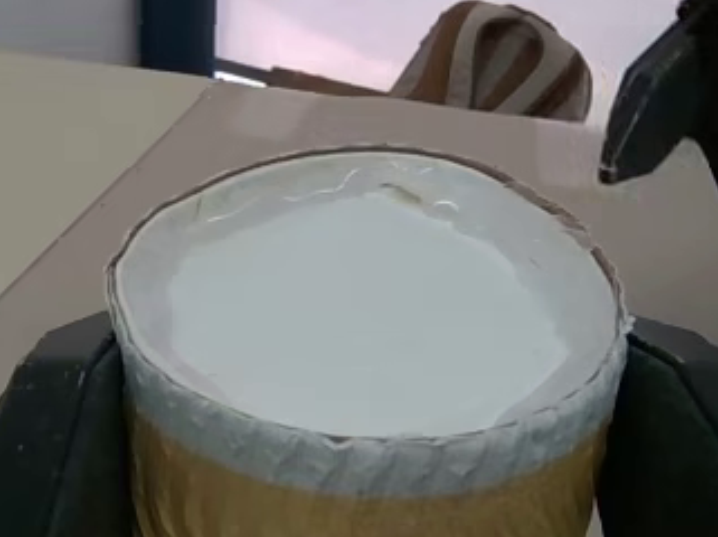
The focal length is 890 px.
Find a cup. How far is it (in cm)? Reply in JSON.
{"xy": [372, 336], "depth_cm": 8.3}
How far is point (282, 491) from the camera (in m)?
0.071
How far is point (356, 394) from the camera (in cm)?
7.4
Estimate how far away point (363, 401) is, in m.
0.073
